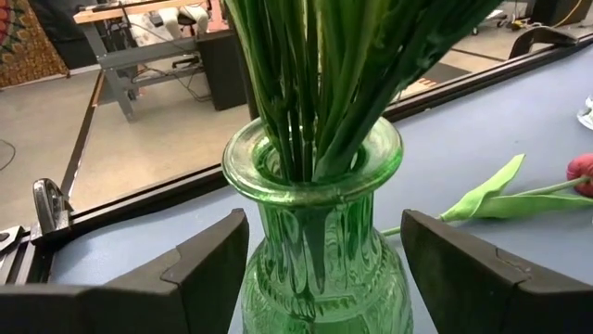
[request] Would you say the green vase near (326, 283) is less than 0.44 in from the gripper's fingertips? (Y/N)
[reply] N
